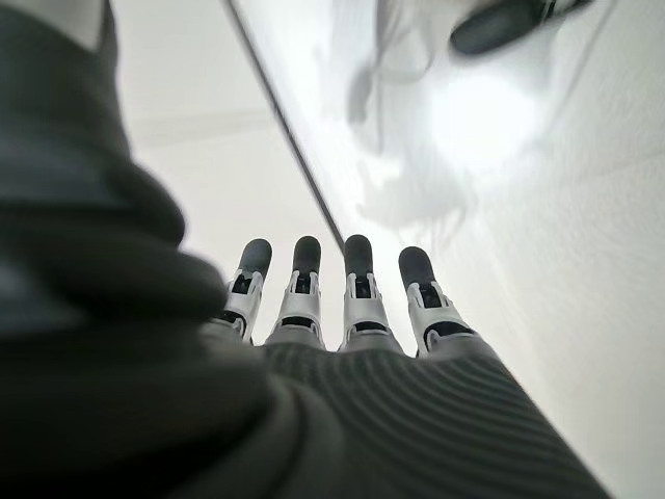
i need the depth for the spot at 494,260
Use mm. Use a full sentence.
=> From the look of it, the spot at 494,260 is 559 millimeters from the camera.
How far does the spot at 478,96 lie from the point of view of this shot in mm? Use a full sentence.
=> The spot at 478,96 appears at a camera distance of 469 millimeters.
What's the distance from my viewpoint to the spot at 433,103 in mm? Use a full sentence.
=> The distance between the lens and the spot at 433,103 is 492 millimeters.
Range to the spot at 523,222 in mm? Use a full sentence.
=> The spot at 523,222 sits 518 millimeters from the camera.
